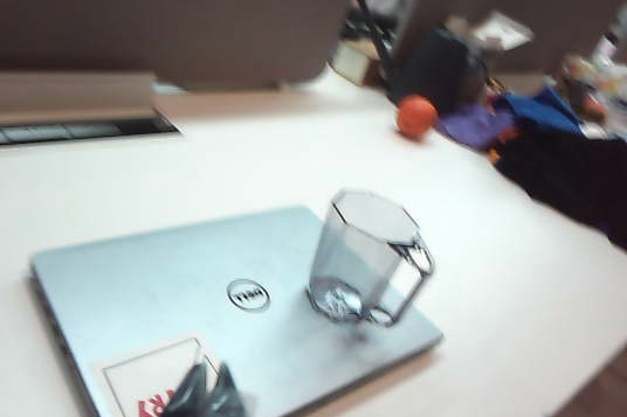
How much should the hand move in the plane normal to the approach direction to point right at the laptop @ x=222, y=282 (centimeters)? left: 3.1cm, then down: 25.1cm
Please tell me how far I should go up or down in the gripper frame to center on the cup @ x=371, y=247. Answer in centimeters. down: 18.8cm
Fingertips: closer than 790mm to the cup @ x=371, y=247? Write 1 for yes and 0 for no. 1
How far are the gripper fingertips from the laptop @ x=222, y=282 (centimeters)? 40.6cm
